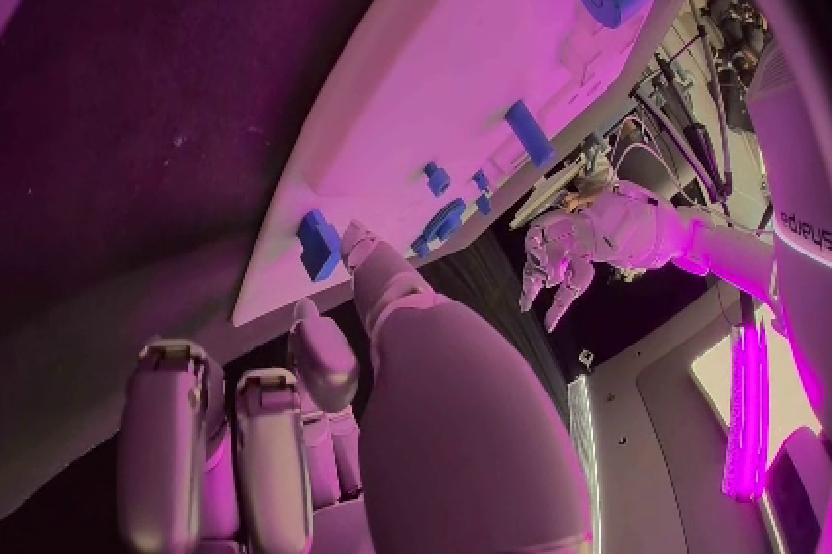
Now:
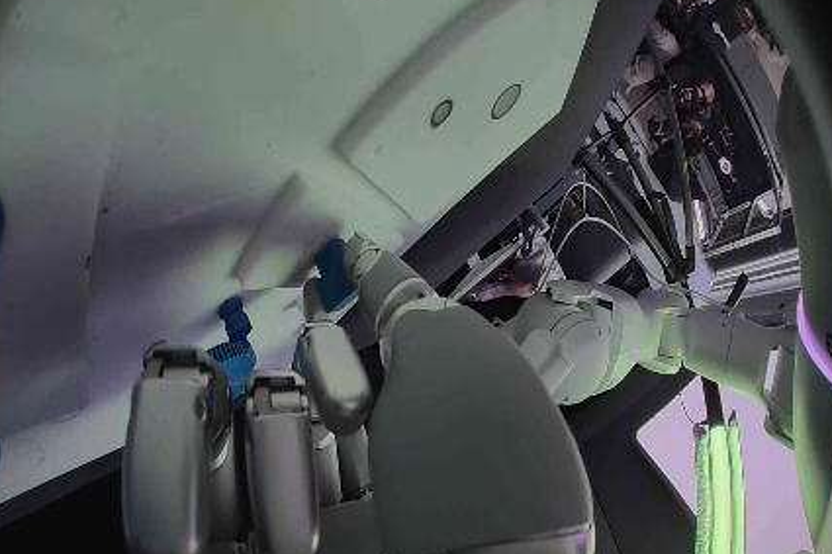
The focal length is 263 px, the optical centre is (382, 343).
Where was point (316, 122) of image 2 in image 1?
[540, 101]
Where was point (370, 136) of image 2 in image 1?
[553, 107]
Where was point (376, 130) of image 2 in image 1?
[555, 105]
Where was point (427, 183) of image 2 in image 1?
[557, 122]
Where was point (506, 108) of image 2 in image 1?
[593, 88]
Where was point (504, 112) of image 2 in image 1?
[592, 90]
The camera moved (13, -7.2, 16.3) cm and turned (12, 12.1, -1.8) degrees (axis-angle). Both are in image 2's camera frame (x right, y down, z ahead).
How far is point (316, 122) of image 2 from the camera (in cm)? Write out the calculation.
In image 1: (540, 101)
Lens distortion: too large to triangulate
Depth by eye ≈ 7.6 cm
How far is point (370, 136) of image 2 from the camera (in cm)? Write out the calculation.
In image 1: (553, 107)
Lens distortion: too large to triangulate
Depth by eye ≈ 8.8 cm
